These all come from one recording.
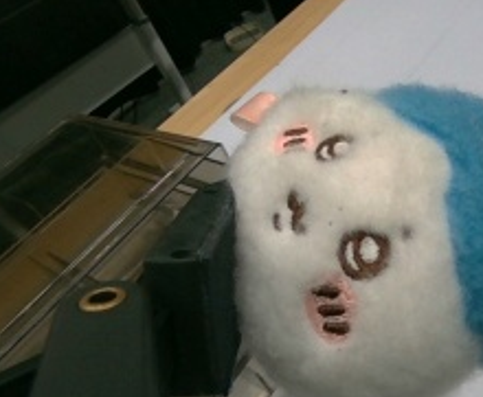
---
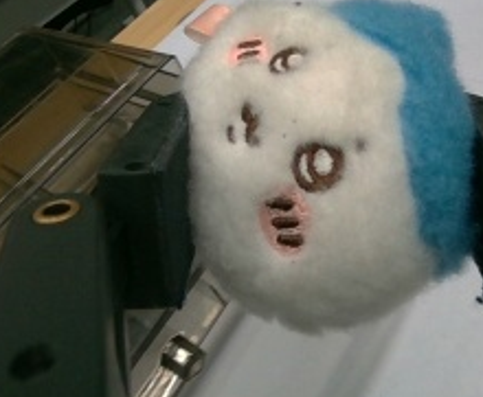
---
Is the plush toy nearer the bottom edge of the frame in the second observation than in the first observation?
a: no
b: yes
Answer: a
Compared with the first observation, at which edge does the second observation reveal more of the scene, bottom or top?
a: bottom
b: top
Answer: a
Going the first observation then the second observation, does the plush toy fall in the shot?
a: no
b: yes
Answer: a
